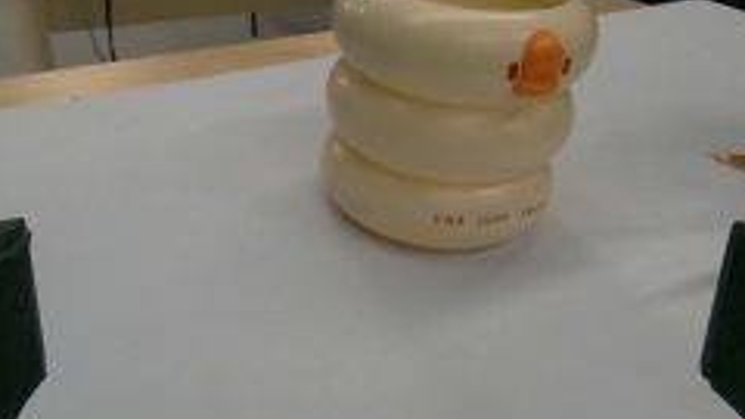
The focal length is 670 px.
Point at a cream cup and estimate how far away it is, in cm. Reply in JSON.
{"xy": [464, 29], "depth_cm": 22.8}
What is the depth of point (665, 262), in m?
0.28
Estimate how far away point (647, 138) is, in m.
0.38
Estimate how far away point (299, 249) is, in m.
0.28
